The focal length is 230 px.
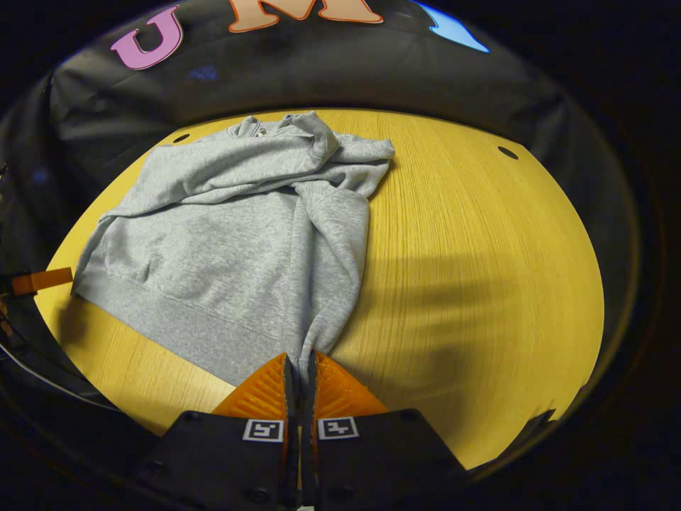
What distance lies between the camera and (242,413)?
0.235 feet

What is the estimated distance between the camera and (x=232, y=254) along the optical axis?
206mm

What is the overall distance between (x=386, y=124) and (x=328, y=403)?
52.7cm

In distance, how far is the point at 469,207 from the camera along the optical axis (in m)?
0.265

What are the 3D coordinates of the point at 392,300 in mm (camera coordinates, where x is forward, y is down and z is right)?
(191, 43, 46)

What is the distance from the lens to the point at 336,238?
196 millimetres

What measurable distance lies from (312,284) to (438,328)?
0.387 ft

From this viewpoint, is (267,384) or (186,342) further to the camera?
(186,342)

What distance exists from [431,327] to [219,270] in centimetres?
20.2

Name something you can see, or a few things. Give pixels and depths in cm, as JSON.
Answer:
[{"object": "grey hoodie", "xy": [238, 248], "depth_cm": 21.1}, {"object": "yellow wooden table", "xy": [479, 270], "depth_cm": 21.0}]

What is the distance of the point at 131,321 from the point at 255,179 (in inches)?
9.14

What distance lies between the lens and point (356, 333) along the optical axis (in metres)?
0.174

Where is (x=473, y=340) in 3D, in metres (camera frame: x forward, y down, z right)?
(0.169, 0.083, 0.125)

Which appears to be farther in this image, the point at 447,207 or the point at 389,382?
the point at 447,207

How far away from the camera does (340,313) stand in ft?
0.550

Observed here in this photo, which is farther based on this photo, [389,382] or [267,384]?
[389,382]

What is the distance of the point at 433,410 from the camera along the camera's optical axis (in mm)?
134

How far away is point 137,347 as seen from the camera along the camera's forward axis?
0.146 metres
